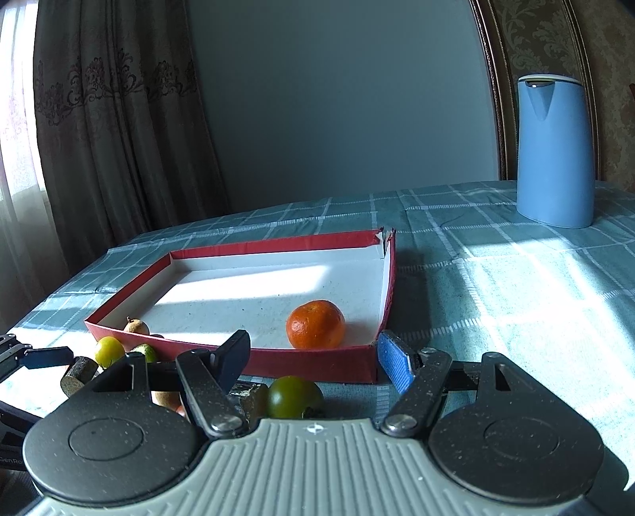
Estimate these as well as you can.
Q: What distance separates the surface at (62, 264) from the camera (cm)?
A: 69.2 centimetres
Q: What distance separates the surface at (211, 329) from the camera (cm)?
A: 27.3 centimetres
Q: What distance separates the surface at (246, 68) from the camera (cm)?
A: 107.5 centimetres
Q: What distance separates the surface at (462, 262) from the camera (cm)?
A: 29.2 centimetres
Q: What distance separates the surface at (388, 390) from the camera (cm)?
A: 17.4 centimetres
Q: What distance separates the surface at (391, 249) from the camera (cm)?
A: 28.6 centimetres
